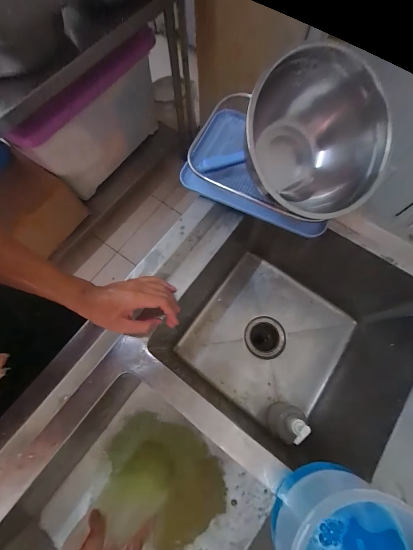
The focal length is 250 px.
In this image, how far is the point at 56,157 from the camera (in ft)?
4.447

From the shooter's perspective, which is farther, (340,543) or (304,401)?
(304,401)

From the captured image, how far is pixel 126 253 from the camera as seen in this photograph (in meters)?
1.407

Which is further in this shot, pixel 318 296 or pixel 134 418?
pixel 318 296

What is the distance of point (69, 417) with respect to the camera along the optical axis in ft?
1.295

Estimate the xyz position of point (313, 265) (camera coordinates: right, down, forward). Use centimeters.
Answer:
(29.3, -2.7, 67.3)

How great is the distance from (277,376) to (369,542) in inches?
14.79

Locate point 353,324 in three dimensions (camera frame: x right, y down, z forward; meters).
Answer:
(0.426, 0.143, 0.710)

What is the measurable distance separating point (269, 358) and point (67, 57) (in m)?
1.157

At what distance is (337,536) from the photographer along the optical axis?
31.4 cm

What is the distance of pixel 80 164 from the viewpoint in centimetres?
140.3

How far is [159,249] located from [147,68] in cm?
103.8

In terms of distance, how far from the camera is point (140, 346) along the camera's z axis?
0.427 metres

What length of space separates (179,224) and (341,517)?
1.654ft

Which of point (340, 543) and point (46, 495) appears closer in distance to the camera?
point (340, 543)

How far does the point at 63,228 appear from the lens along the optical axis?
1.360 metres

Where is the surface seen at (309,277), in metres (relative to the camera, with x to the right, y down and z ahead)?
(0.304, 0.008, 0.722)

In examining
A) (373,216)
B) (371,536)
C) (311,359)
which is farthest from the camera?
(311,359)

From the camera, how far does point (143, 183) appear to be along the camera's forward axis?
1441 millimetres

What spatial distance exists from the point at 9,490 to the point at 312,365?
0.673 metres

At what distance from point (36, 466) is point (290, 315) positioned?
0.649 metres

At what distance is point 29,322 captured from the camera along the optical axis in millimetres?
422

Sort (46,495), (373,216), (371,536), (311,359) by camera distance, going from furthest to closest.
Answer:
(311,359), (46,495), (373,216), (371,536)
